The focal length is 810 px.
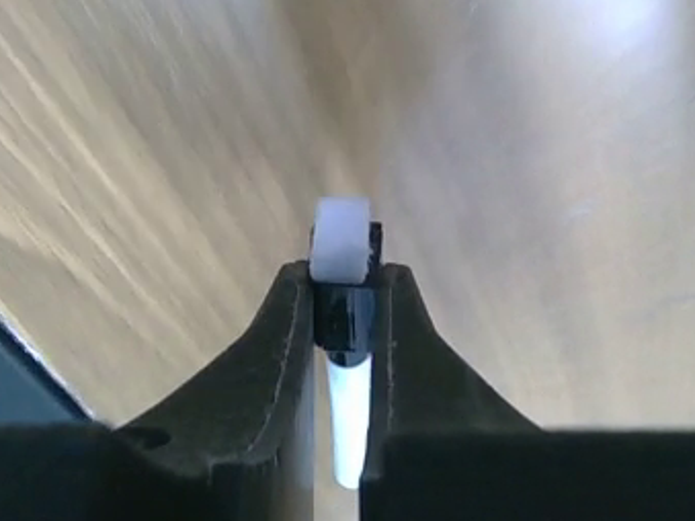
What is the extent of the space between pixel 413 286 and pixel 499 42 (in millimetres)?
52

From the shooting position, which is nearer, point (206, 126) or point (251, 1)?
point (251, 1)

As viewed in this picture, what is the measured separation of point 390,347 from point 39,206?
0.12 metres

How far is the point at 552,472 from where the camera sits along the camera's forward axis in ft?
0.11

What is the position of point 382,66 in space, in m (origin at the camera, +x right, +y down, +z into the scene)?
(0.007, -0.038, 0.155)

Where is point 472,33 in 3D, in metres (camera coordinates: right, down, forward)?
(0.024, -0.043, 0.148)

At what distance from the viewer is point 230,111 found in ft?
0.54

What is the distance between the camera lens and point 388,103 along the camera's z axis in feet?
0.53

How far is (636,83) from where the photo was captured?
0.15m

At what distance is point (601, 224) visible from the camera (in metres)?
0.18

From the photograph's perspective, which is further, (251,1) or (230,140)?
(230,140)

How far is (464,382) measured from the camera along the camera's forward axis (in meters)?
0.09

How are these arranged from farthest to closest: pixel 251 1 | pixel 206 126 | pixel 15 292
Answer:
1. pixel 15 292
2. pixel 206 126
3. pixel 251 1

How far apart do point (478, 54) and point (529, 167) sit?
1.23 inches

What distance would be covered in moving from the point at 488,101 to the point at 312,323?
0.228ft

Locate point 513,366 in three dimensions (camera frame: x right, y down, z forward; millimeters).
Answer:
(45, 28, 222)

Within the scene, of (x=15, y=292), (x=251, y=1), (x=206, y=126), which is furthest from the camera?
(x=15, y=292)

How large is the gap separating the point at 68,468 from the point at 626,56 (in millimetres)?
141

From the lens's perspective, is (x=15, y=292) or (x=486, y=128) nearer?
(x=486, y=128)

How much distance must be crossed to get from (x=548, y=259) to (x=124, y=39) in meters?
0.11

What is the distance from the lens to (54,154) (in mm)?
174

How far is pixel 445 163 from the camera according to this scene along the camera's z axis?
171 millimetres

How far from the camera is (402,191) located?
0.18 m
